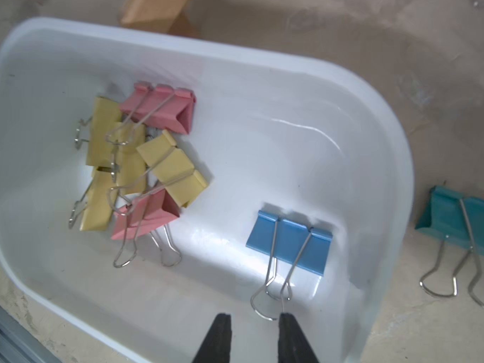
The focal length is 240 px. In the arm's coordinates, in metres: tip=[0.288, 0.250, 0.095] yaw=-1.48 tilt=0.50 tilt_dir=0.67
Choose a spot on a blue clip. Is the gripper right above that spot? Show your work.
Blue clip: at (290, 241)
Spot straight below the gripper: (287, 263)
Offset right in the picture ≈ 0.004 m
Offset up in the picture ≈ 0.018 m
Picture right, in the arm's axes = (cos(yaw), sin(yaw)) = (cos(-1.48), sin(-1.48)) = (0.091, -0.996)
Picture up, in the arm's axes = (-sin(yaw), cos(yaw)) = (0.996, 0.091)
Move = offset right · picture right + offset up · picture up = 0.004 · (0.091, -0.996) + 0.018 · (0.996, 0.091) = (0.018, -0.002) m
Target = tip + move = (0.288, 0.250) + (0.018, -0.002) = (0.306, 0.248) m
Distance to move = √(0.018² + (-0.002)²) = 0.018 m
Lined up (within 0.02 m)? 0.018 < 0.02, so yes
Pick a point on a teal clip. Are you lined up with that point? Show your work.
Teal clip: at (480, 226)
Spot straight below the gripper: (287, 263)
Offset right in the picture ≈ 0.104 m
Offset up in the picture ≈ 0.034 m
Picture right, in the arm's axes = (cos(yaw), sin(yaw)) = (cos(-1.48), sin(-1.48)) = (0.091, -0.996)
Picture up, in the arm's axes = (-sin(yaw), cos(yaw)) = (0.996, 0.091)
Move = offset right · picture right + offset up · picture up = 0.104 · (0.091, -0.996) + 0.034 · (0.996, 0.091) = (0.043, -0.100) m
Target = tip + move = (0.288, 0.250) + (0.043, -0.100) = (0.331, 0.150) m
Distance to move = √(0.043² + (-0.100)²) = 0.109 m
Lined up (within 0.02 m)? 0.109 ≥ 0.02, so no
